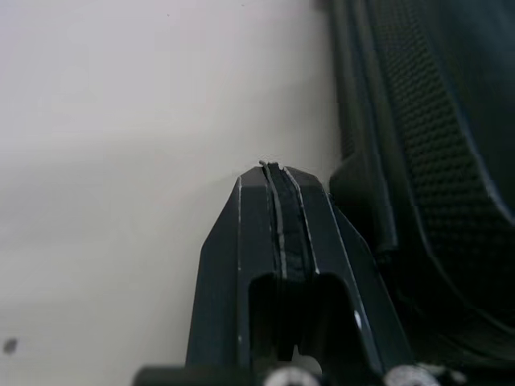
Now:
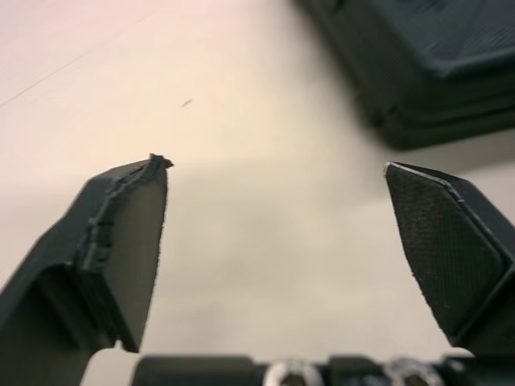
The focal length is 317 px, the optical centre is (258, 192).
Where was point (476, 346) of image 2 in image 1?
on the gripper
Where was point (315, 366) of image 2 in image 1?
on the gripper
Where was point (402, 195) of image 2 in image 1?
on the gripper
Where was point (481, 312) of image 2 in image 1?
on the gripper
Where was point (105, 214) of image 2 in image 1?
on the gripper
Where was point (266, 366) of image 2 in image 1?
on the gripper
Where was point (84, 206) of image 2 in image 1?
on the gripper
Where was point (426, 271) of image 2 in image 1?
on the gripper
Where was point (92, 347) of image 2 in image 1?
on the gripper
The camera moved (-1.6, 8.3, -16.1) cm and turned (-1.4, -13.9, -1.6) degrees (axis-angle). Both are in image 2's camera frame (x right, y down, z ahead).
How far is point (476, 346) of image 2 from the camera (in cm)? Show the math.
Same point in image 1: it moves with the camera, so can't triangulate
Estimated depth ≈ 6.4 cm
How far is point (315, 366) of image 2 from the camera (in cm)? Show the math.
Same point in image 1: it moves with the camera, so can't triangulate
Estimated depth ≈ 5.5 cm
